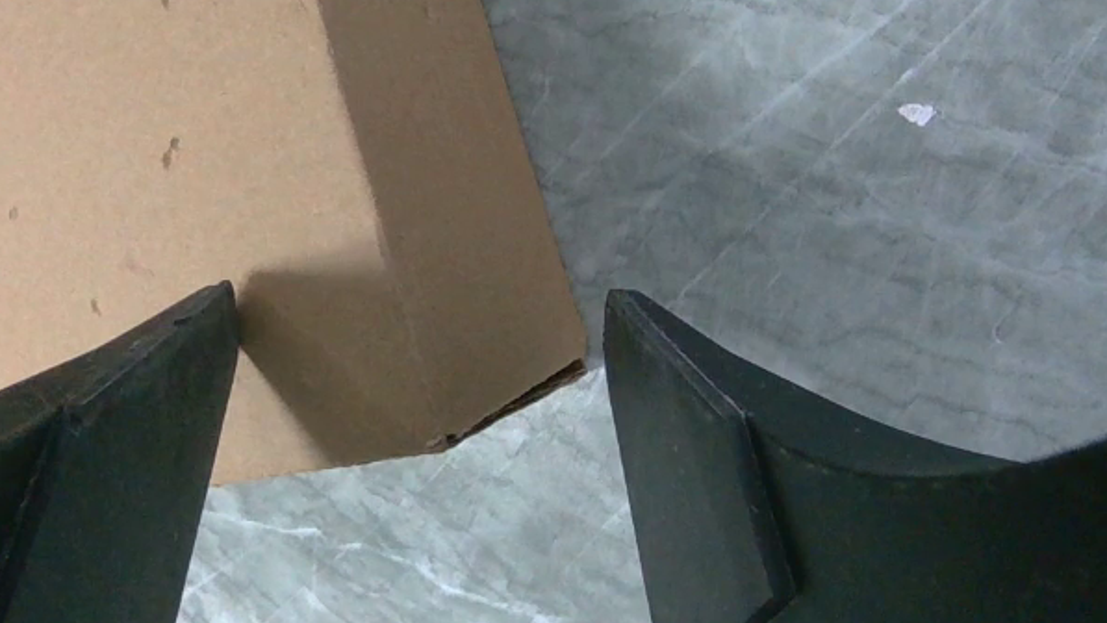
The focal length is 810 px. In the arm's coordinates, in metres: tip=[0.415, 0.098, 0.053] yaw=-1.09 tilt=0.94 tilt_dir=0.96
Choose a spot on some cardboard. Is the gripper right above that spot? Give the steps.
Cardboard: pixel (147, 41)
Spot straight below the gripper: (423, 306)
Gap right in the picture: about -0.057 m
Gap up in the picture: about 0.051 m
Picture right, in the arm's axes = (cos(yaw), sin(yaw)) = (cos(-1.09), sin(-1.09)) = (0.462, -0.887)
Picture up, in the arm's axes = (-sin(yaw), cos(yaw)) = (0.887, 0.462)
Move = gap right * picture right + gap up * picture up = -0.057 * (0.462, -0.887) + 0.051 * (0.887, 0.462) = (0.019, 0.074) m
New position = tip + move = (0.415, 0.098) + (0.019, 0.074) = (0.434, 0.172) m
Length of the move = sqrt(0.019^2 + 0.074^2) = 0.076 m
Lined up (within 0.02 m)? 0.076 >= 0.02, so no
